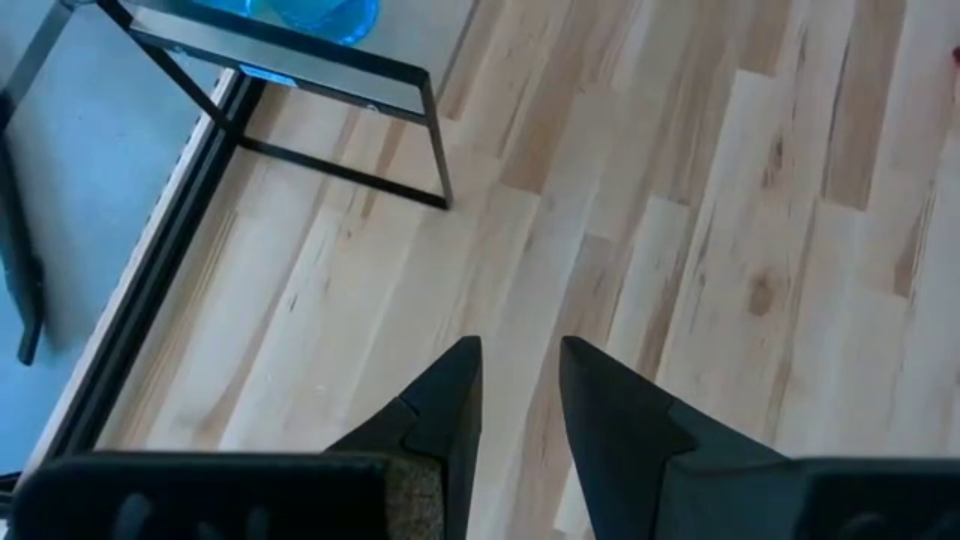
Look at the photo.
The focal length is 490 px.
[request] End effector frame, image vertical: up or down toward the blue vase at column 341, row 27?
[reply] Up.
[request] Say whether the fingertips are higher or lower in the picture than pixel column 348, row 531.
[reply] Higher.
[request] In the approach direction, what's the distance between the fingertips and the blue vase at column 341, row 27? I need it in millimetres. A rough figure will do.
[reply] About 207 millimeters.
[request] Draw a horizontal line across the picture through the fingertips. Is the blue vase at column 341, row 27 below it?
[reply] No.
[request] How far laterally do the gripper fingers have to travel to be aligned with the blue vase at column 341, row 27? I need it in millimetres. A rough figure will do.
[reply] 91 millimeters to the left.
